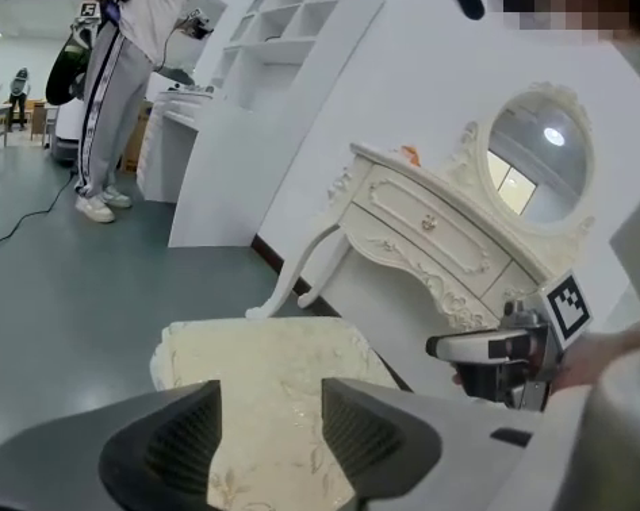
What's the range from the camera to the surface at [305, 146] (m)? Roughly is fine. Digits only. 1.16
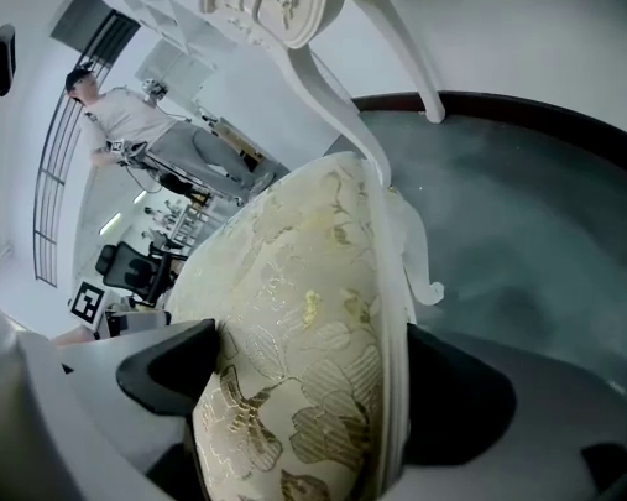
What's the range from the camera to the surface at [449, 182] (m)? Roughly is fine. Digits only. 0.47
